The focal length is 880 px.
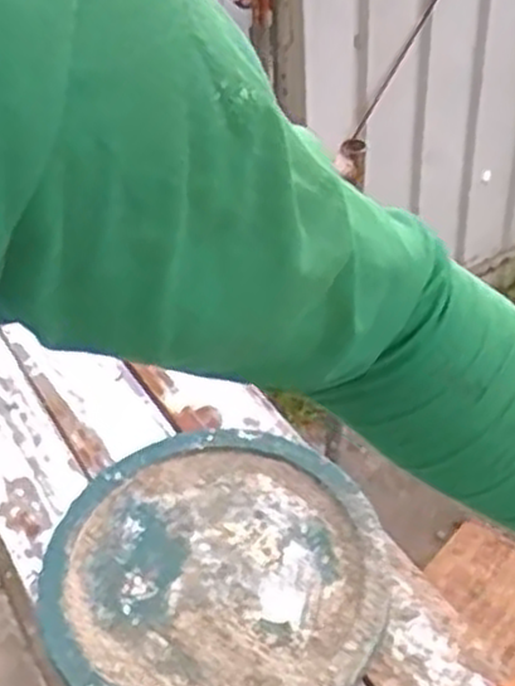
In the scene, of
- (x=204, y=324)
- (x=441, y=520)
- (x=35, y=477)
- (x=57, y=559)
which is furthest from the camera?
(x=441, y=520)

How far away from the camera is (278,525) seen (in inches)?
31.88

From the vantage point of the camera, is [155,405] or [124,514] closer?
[124,514]

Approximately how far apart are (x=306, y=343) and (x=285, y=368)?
0.013 meters

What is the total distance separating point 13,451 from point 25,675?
224 millimetres

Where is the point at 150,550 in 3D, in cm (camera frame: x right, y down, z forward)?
(-9.7, 18.7, 79.8)

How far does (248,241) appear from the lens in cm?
27.8

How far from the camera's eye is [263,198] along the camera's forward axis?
0.891ft

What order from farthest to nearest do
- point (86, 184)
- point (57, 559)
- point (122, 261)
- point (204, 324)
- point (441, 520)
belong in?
point (441, 520) > point (57, 559) > point (204, 324) > point (122, 261) > point (86, 184)

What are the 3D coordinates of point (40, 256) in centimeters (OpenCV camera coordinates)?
(-5.4, -2.2, 21.7)

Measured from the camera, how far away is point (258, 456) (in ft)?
2.811

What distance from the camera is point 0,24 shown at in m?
0.168

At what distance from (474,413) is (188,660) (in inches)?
16.46

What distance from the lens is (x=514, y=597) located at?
2.777 m

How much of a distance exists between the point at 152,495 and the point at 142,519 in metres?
0.026

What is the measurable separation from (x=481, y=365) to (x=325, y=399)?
0.262 ft

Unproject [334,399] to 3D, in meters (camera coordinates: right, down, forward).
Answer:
(0.037, 0.027, 0.431)

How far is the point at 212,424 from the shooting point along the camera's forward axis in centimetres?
91.0

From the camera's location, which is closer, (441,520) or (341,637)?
(341,637)

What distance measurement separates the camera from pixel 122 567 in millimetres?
785

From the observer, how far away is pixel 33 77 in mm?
177
